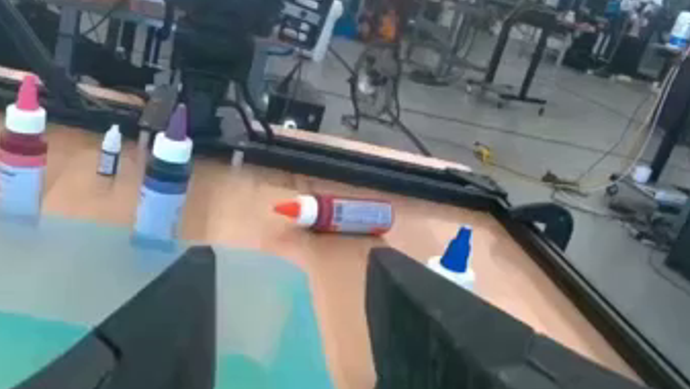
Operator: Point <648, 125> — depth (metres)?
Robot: 4.036
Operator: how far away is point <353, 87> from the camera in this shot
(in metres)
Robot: 4.051
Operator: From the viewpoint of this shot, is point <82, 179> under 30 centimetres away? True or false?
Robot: False.
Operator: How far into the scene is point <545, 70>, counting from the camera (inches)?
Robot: 197.0
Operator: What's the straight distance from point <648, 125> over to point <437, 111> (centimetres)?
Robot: 114.0
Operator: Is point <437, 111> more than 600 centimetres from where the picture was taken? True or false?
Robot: False.
